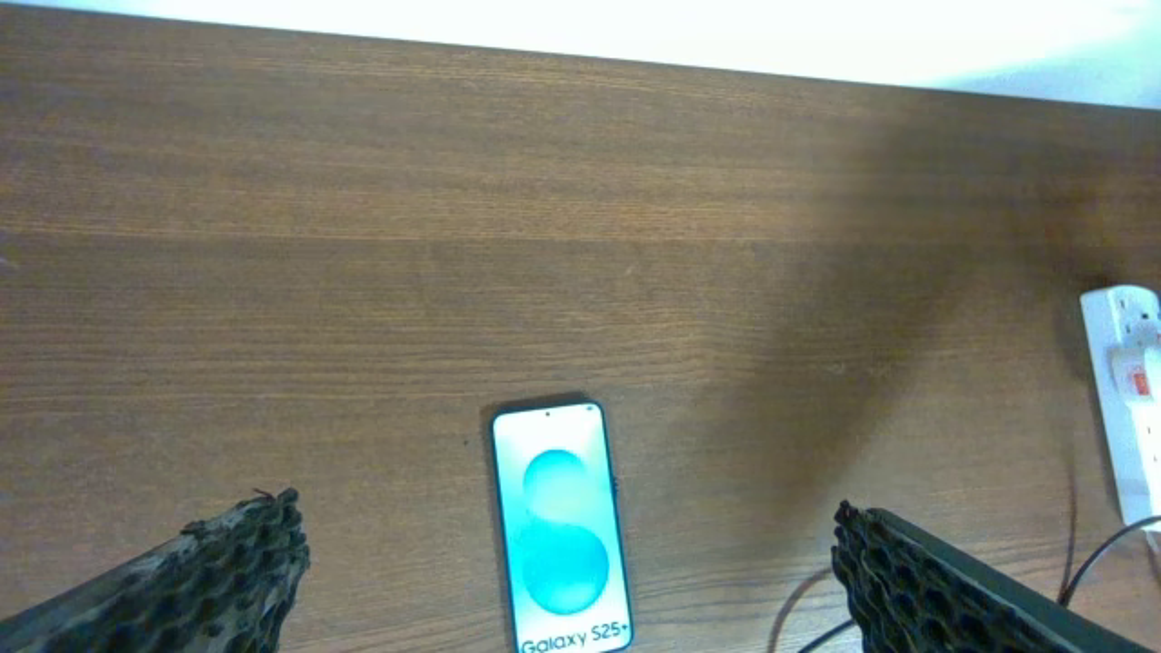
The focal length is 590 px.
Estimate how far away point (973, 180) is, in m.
0.527
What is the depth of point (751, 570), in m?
0.411
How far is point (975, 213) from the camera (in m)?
0.520
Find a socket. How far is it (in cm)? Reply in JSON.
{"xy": [1118, 307], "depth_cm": 50.7}
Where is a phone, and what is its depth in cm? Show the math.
Pixel: (554, 465)
Edges: (502, 537), (618, 523)
Apparent size = √((618 - 502)² + (537 - 523)²) = 117 px
Physical size ≈ 7.5 cm
Depth = focal length · physical size / apparent size = 590 · 7.5 / 117 = 37.8 cm
